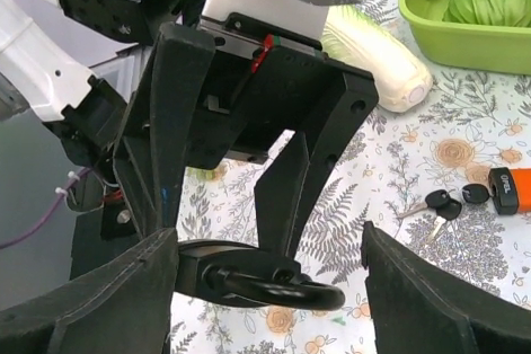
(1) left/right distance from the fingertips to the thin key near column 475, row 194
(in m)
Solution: right by 0.193m
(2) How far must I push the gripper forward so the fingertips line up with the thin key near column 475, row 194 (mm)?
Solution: approx. 181mm
